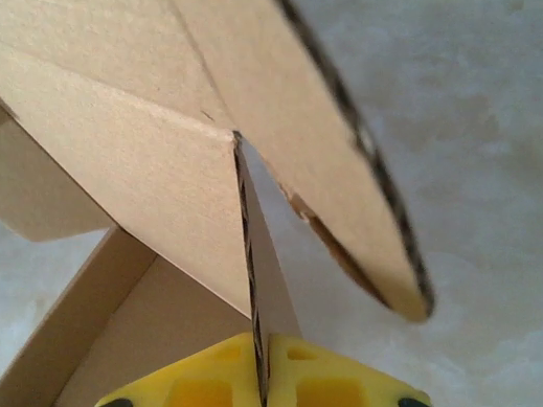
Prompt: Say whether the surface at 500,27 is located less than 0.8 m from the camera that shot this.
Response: yes

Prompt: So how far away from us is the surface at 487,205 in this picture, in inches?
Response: 10.3 in

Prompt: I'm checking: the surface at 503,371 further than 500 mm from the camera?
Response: no

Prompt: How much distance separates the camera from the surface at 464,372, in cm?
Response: 22.8 cm

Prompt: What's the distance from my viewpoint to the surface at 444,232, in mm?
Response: 262 mm

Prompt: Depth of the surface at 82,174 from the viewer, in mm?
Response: 190 mm

